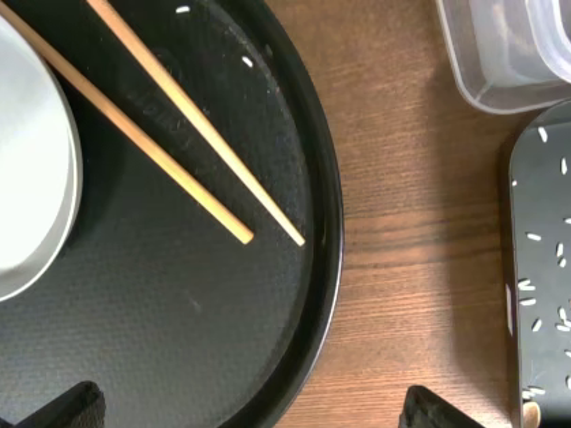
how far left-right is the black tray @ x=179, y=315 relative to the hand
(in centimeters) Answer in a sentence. The TCP must translate sideways to align with the black tray @ x=179, y=315, by 4.4 centimeters left.
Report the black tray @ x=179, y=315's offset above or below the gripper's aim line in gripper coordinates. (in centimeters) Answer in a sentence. In the end effector's frame, the vertical correction needed to align with the black tray @ x=179, y=315 is 8.1 centimeters down.
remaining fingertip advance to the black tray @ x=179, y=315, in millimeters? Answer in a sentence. For the fingertips to be even with the black tray @ x=179, y=315, the arm must advance 157 millimeters.
